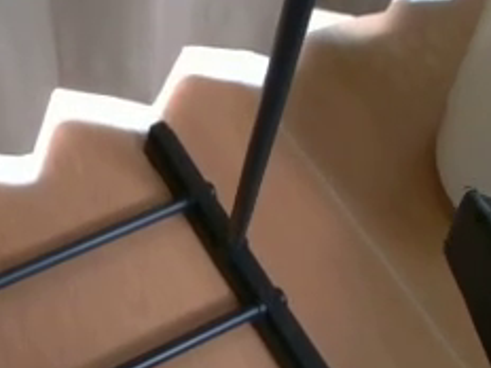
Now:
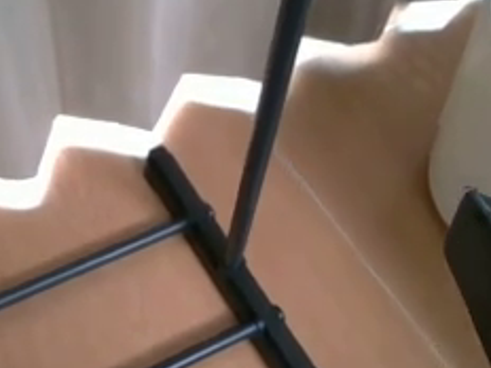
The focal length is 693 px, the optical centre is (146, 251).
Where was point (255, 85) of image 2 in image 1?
[260, 59]
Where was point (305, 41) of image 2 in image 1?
[314, 16]
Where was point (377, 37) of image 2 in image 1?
[386, 7]
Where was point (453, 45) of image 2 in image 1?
[465, 17]
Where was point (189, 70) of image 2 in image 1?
[191, 43]
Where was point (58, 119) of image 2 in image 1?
[55, 93]
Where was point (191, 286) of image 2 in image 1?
[192, 268]
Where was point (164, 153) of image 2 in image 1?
[164, 129]
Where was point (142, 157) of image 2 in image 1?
[143, 132]
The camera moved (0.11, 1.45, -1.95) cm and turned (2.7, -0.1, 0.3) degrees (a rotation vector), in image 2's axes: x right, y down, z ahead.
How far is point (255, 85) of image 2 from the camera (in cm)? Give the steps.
Match in image 1: (260, 59)
Lens distortion: small
Corrected for the turn = (260, 59) rotated by (-2.7, 0.1, -0.3) degrees = (259, 93)
Shift in y = 93 - 85 = 8 px, too small to triangulate
Depth ~ 101.8 cm
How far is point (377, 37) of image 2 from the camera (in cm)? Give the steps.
Match in image 1: (386, 7)
Lens distortion: small
Corrected for the turn = (386, 7) rotated by (-2.7, 0.1, -0.3) degrees = (382, 42)
Shift in x = 382 - 377 = 5 px, too small to triangulate
Depth ~ 106.6 cm
